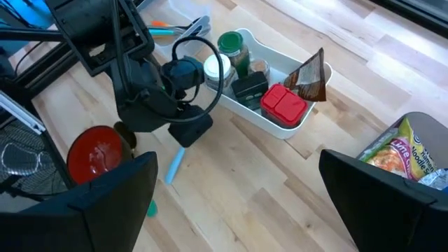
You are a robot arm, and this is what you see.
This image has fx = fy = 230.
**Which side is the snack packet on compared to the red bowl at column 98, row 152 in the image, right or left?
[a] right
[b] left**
a

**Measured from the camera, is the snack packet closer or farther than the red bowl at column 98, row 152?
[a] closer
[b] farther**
a

